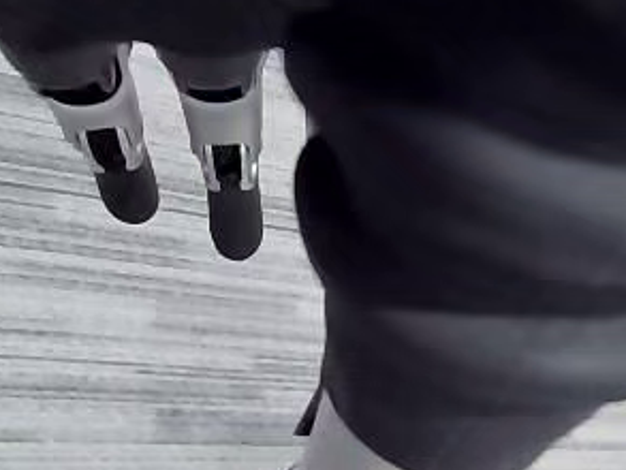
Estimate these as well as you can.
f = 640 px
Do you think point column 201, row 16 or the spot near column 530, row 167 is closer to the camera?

the spot near column 530, row 167

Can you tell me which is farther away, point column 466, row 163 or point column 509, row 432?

point column 509, row 432

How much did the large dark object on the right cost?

I can't tell its price from the photo.

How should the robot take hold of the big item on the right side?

Gently, with a slow, light grip.

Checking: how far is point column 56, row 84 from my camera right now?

0.131 metres

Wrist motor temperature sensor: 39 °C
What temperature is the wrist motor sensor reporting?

The wrist motor sensor reports 39 °C.

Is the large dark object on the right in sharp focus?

No, it looks blurry and lacks fine detail.

